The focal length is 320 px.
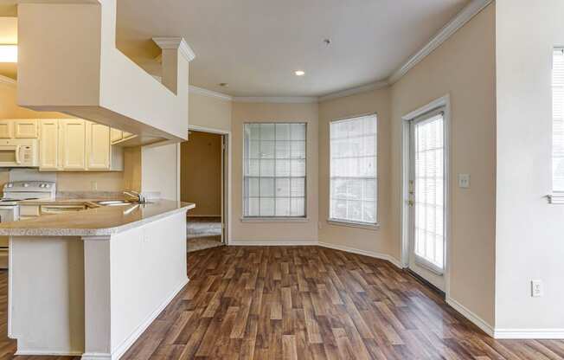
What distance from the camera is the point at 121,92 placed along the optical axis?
2.20 m

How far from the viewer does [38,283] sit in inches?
85.7

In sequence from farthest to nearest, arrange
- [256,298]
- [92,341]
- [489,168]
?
[256,298], [489,168], [92,341]

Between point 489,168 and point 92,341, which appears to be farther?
point 489,168

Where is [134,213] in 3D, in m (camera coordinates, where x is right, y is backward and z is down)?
(-1.30, -2.78, 0.29)

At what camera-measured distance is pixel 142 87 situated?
8.39ft

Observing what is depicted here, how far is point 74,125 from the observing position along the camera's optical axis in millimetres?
4660

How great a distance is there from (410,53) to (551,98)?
170cm

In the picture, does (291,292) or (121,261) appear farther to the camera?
(291,292)

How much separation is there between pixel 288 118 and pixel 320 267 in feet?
9.20

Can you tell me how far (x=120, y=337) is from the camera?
223cm

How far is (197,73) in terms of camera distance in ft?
14.8

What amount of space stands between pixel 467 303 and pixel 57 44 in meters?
3.68

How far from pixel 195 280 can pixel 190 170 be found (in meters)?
6.31

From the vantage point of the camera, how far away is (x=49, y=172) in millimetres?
4867

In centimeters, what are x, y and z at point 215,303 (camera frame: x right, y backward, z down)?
(-66, -315, 122)

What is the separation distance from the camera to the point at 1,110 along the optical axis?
4.75 m

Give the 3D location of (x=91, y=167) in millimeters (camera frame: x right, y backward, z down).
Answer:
(-2781, -4621, -183)

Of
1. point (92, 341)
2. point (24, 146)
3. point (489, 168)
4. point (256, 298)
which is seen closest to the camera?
point (92, 341)

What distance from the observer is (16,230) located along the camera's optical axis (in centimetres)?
201

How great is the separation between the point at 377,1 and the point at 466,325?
2842 mm

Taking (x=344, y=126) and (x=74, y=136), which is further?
(x=344, y=126)

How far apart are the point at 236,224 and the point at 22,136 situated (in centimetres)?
350
